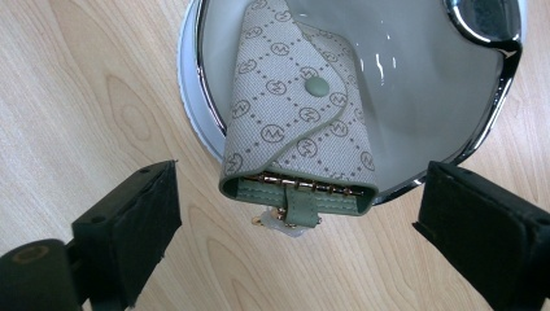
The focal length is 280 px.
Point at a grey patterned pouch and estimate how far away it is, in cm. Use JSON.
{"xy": [298, 169], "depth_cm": 10.2}
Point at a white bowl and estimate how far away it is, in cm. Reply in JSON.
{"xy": [437, 48], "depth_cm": 13.5}
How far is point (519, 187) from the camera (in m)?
0.26
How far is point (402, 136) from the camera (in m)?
0.15
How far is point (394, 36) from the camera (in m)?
0.15
